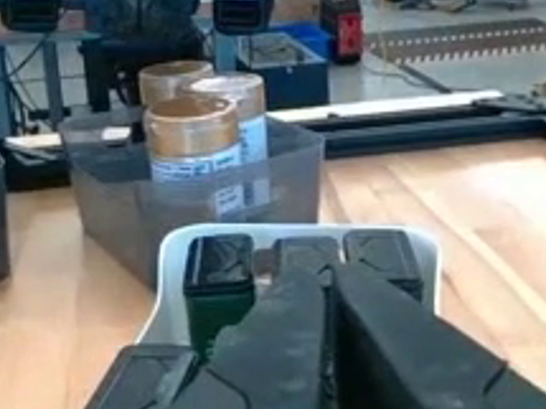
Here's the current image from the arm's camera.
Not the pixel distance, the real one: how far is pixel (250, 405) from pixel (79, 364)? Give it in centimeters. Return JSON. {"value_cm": 38.3}
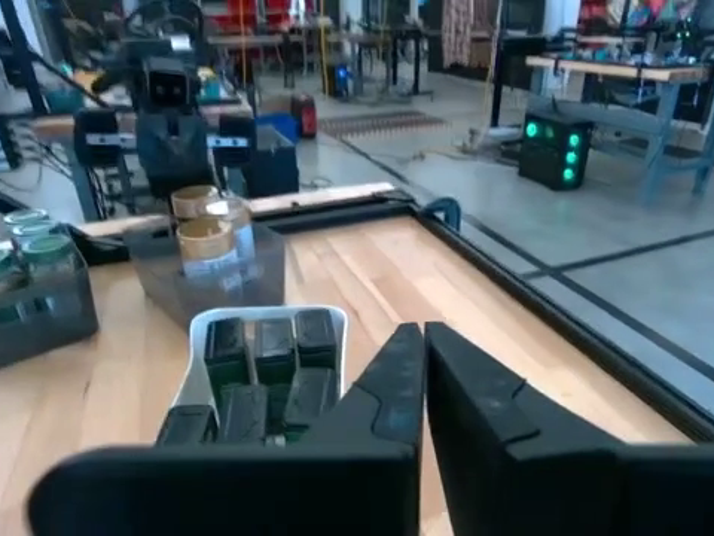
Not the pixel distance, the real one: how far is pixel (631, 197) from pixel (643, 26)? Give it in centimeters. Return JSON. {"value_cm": 109.8}
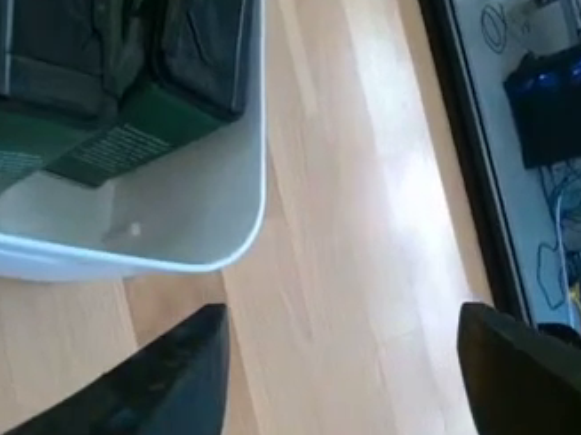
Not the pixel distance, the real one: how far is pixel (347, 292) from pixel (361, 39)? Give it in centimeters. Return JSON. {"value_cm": 16.6}
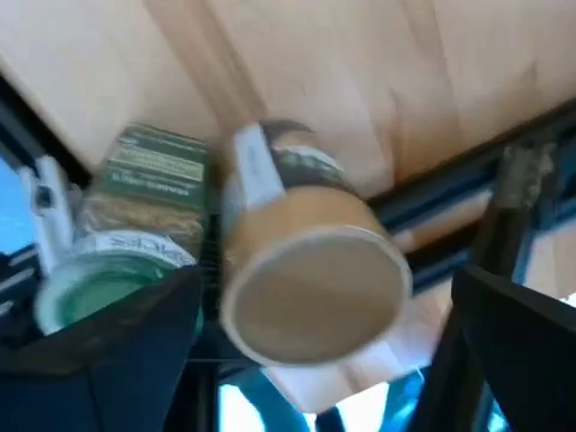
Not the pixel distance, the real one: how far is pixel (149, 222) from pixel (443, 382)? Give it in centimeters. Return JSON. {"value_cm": 11.4}
